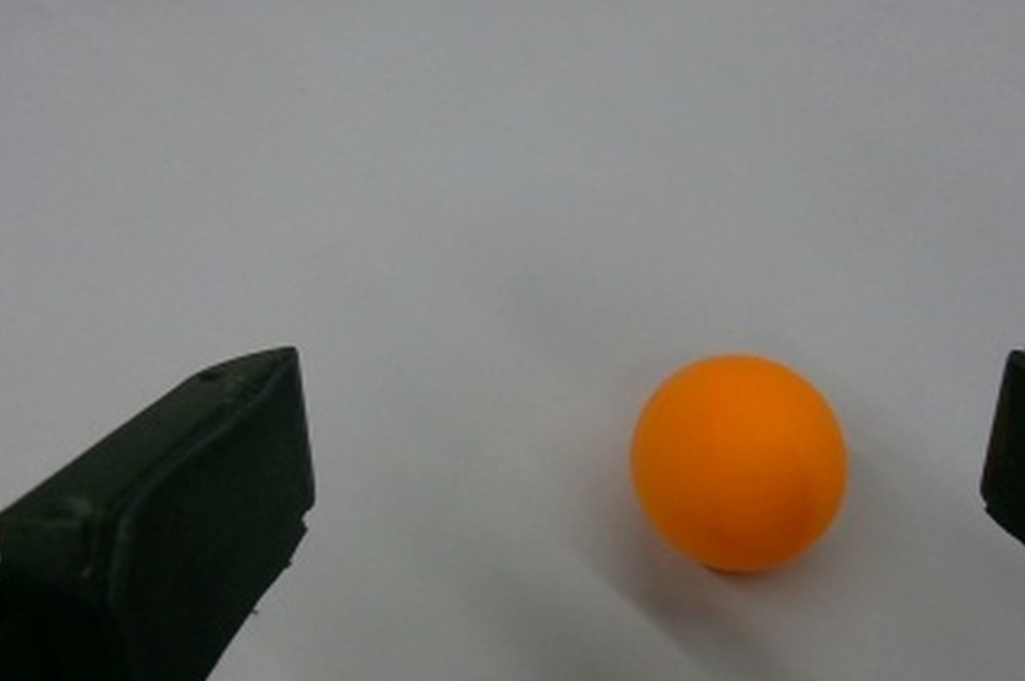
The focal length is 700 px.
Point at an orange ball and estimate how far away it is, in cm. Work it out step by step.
Position in the image: (737, 448)
Edges: (634, 464), (846, 464)
Apparent size = 846 − 634 = 212 px
True size ≈ 3.7 cm
Distance from the camera = focal length × true size ÷ apparent size = 700 × 3.7 ÷ 212 = 12.2 cm
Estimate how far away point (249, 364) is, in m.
0.080
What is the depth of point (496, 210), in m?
0.188
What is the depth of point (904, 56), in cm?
22.9
